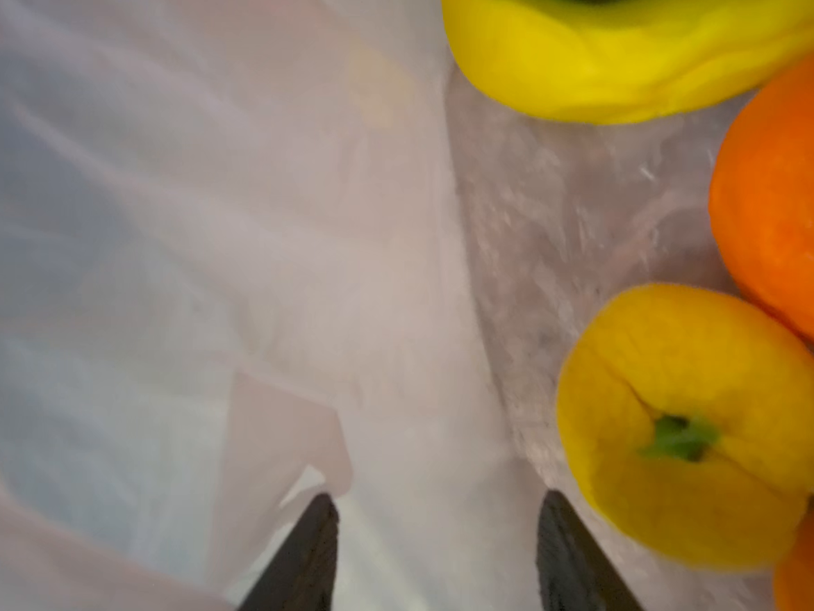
Q1. In the camera image, which side of the yellow banana located at (x=636, y=59), left or right, is the one farther from the gripper?
A1. right

Q2. Which gripper side, right or left, should face the yellow banana located at (x=636, y=59) for a sideways push, as the camera sees it?
A2. right

